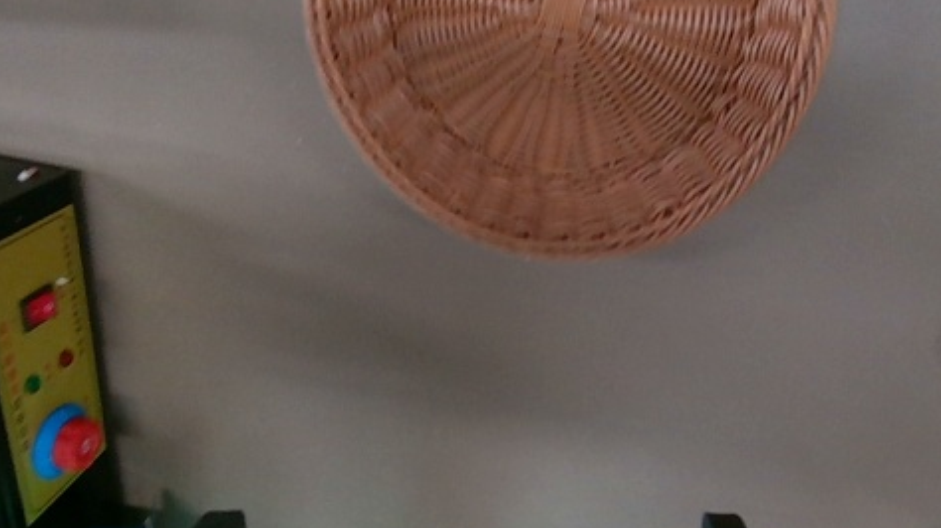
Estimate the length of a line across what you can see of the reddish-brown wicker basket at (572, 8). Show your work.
Actual size ≈ 29.2 cm
Edge pixels: (306, 24), (834, 24)
Size in the image = 834 - 306 = 528 px
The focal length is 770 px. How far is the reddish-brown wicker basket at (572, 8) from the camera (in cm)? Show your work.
Distance from the camera = focal length * actual size / size in the image = 770 * 29.2 / 528 = 42.6 cm
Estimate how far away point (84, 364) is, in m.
0.61
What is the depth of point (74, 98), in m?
0.54
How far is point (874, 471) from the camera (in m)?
0.59
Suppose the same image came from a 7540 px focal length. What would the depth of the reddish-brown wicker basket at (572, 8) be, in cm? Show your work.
Distance from the camera = focal length * actual size / size in the image = 7540 * 29.2 / 528 = 417.0 cm
